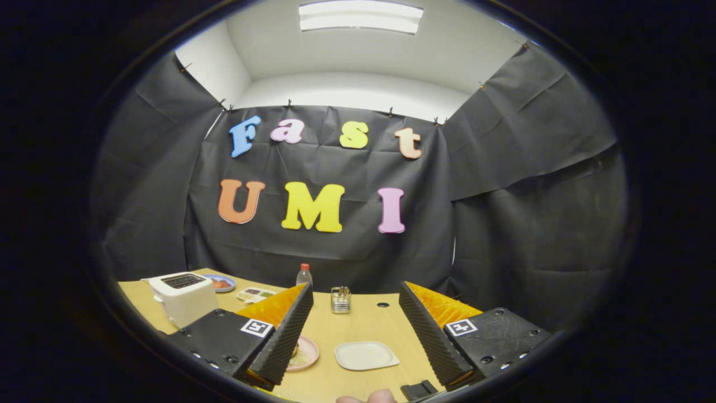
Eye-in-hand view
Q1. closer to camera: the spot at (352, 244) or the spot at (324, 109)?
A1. The spot at (352, 244)

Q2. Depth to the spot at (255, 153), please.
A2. 101 cm

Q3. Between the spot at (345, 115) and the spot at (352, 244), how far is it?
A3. 104 cm

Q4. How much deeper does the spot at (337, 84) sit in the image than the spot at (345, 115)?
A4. 24 cm

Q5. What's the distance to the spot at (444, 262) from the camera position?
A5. 101 cm

